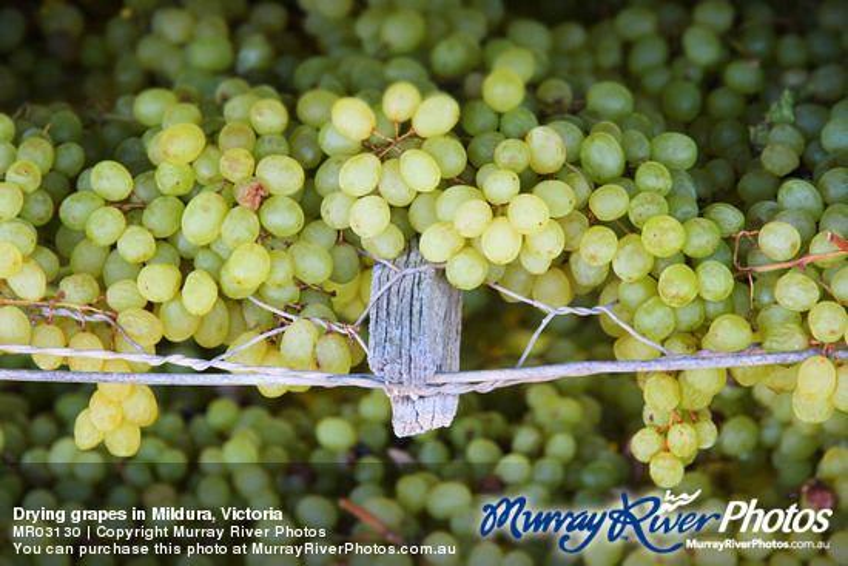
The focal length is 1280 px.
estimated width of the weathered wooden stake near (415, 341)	3.7 centimetres
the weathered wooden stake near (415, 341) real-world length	7.8 centimetres
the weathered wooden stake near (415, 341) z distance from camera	52.0 centimetres
